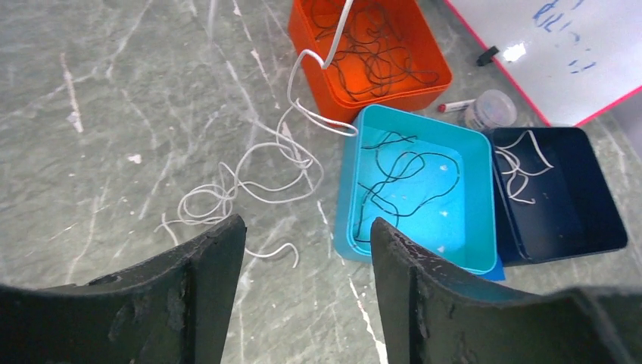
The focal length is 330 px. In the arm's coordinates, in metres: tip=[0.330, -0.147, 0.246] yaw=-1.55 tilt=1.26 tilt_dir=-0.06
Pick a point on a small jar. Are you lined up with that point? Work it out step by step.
Small jar: pixel (491, 110)
Going straight down, the gripper lands at: (258, 272)
Gap right in the picture ≈ 0.301 m
Gap up in the picture ≈ 0.226 m
Picture right, in the arm's axes = (cos(yaw), sin(yaw)) = (cos(-1.55), sin(-1.55)) = (0.021, -1.000)
Picture up, in the arm's axes = (-sin(yaw), cos(yaw)) = (1.000, 0.021)
Move = gap right × picture right + gap up × picture up = 0.301 × (0.021, -1.000) + 0.226 × (1.000, 0.021) = (0.232, -0.296) m
Goal = tip + move = (0.330, -0.147) + (0.232, -0.296) = (0.562, -0.443) m
Length of the move = √(0.232² + (-0.296)²) = 0.376 m
Lined up (within 0.02 m)? 0.376 ≥ 0.02, so no
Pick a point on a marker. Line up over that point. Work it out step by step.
Marker: pixel (457, 105)
Going straight down, the gripper lands at: (258, 272)
Gap right in the picture ≈ 0.279 m
Gap up in the picture ≈ 0.255 m
Picture right, in the arm's axes = (cos(yaw), sin(yaw)) = (cos(-1.55), sin(-1.55)) = (0.021, -1.000)
Picture up, in the arm's axes = (-sin(yaw), cos(yaw)) = (1.000, 0.021)
Move = gap right × picture right + gap up × picture up = 0.279 × (0.021, -1.000) + 0.255 × (1.000, 0.021) = (0.261, -0.274) m
Goal = tip + move = (0.330, -0.147) + (0.261, -0.274) = (0.591, -0.421) m
Length of the move = √(0.261² + (-0.274)²) = 0.378 m
Lined up before moving (within 0.02 m)? 0.378 ≥ 0.02, so no
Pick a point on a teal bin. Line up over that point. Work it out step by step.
Teal bin: pixel (348, 197)
Going straight down, the gripper lands at: (258, 272)
Gap right in the picture ≈ 0.091 m
Gap up in the picture ≈ 0.081 m
Picture right, in the arm's axes = (cos(yaw), sin(yaw)) = (cos(-1.55), sin(-1.55)) = (0.021, -1.000)
Picture up, in the arm's axes = (-sin(yaw), cos(yaw)) = (1.000, 0.021)
Move = gap right × picture right + gap up × picture up = 0.091 × (0.021, -1.000) + 0.081 × (1.000, 0.021) = (0.083, -0.089) m
Goal = tip + move = (0.330, -0.147) + (0.083, -0.089) = (0.413, -0.236) m
Length of the move = √(0.083² + (-0.089)²) = 0.122 m
Lined up before moving (within 0.02 m)? 0.122 ≥ 0.02, so no
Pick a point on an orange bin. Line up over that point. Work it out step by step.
Orange bin: pixel (394, 97)
Going straight down, the gripper lands at: (258, 272)
Gap right in the picture ≈ 0.150 m
Gap up in the picture ≈ 0.217 m
Picture right, in the arm's axes = (cos(yaw), sin(yaw)) = (cos(-1.55), sin(-1.55)) = (0.021, -1.000)
Picture up, in the arm's axes = (-sin(yaw), cos(yaw)) = (1.000, 0.021)
Move = gap right × picture right + gap up × picture up = 0.150 × (0.021, -1.000) + 0.217 × (1.000, 0.021) = (0.220, -0.145) m
Goal = tip + move = (0.330, -0.147) + (0.220, -0.145) = (0.550, -0.292) m
Length of the move = √(0.220² + (-0.145)²) = 0.263 m
Lined up before moving (within 0.02 m)? 0.263 ≥ 0.02, so no
